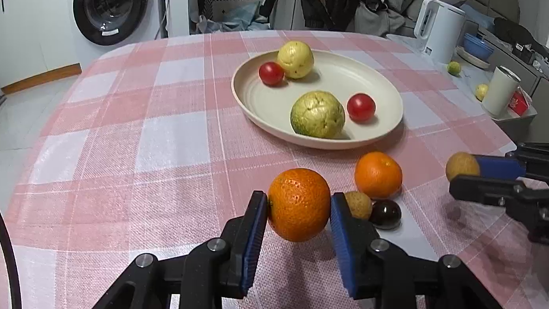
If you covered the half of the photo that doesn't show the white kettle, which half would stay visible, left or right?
Right.

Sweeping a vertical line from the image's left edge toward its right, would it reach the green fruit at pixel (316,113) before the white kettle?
Yes.

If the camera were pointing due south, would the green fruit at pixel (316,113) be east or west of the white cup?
East.

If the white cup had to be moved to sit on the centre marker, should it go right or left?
Left.

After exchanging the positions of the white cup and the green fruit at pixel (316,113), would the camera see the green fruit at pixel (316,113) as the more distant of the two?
Yes.

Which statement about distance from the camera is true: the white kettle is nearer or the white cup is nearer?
The white cup is nearer.

